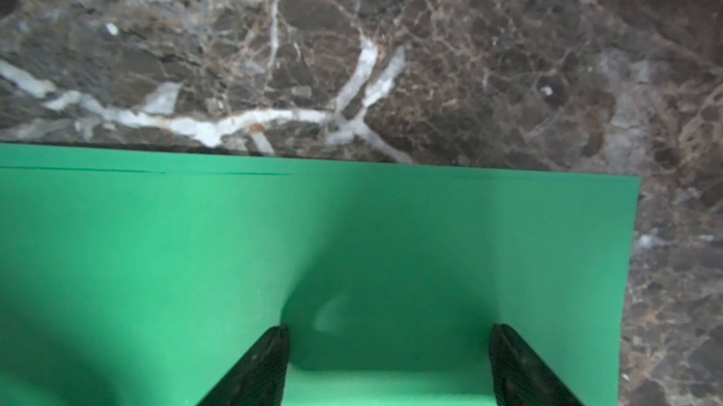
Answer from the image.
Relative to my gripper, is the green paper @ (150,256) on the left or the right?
Left.
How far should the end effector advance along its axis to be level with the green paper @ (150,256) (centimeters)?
1 centimetre.
